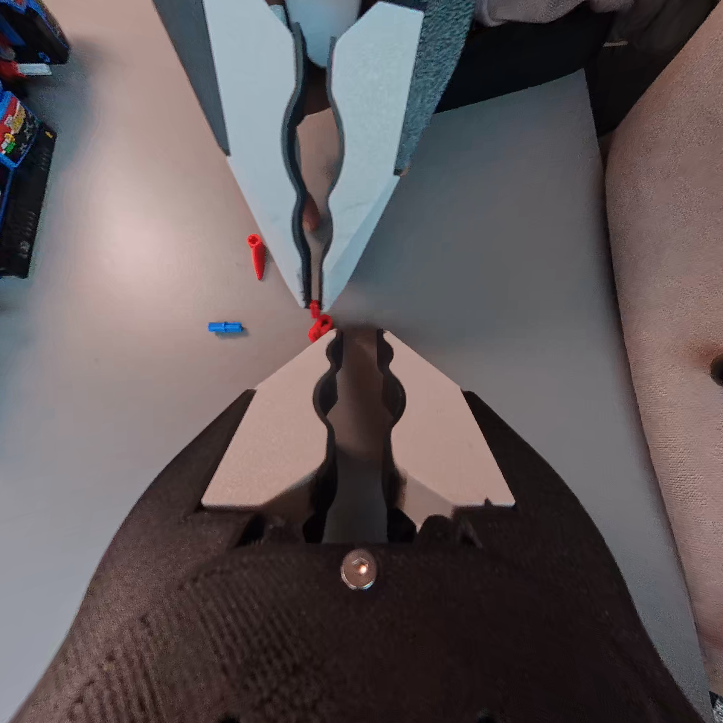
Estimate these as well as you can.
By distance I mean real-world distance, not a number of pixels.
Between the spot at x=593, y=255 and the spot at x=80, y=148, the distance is 12 in.
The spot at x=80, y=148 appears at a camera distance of 7 in.
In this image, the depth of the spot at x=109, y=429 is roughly 6 in.
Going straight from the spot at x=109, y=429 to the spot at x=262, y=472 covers 5 in.
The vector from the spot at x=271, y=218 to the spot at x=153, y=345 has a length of 4 in.
